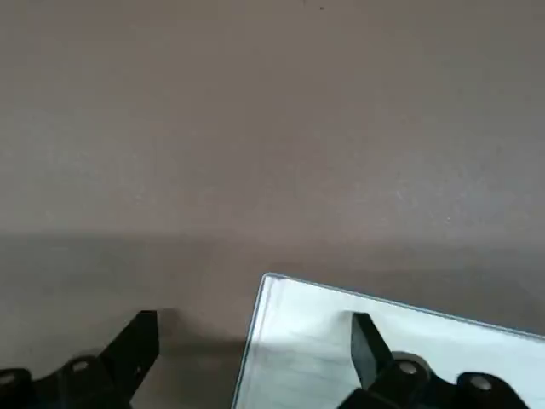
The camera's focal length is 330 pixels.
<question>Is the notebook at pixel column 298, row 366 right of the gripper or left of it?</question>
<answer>right</answer>
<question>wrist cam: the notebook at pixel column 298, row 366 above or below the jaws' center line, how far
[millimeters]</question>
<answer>17 millimeters down</answer>
